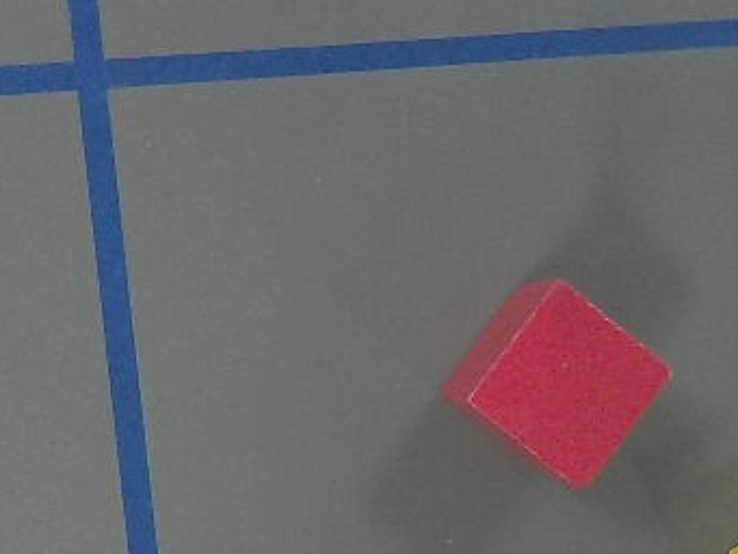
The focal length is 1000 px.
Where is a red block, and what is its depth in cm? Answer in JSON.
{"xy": [552, 375], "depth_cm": 32.4}
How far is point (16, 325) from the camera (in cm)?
34.9
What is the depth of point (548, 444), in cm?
32.4
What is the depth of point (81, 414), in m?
0.353
